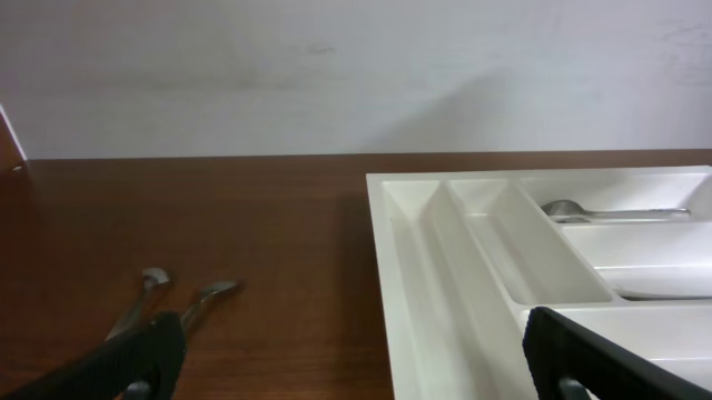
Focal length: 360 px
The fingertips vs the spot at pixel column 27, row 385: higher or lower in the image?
The fingertips are higher in the image.
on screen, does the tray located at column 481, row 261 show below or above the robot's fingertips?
The tray located at column 481, row 261 appears above the robot's fingertips in the 2D image.
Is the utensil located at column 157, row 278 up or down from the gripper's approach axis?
Move down.
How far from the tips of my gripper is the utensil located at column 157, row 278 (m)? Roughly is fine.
About 0.32 m.
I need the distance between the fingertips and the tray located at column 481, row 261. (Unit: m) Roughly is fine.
That's about 0.24 m.
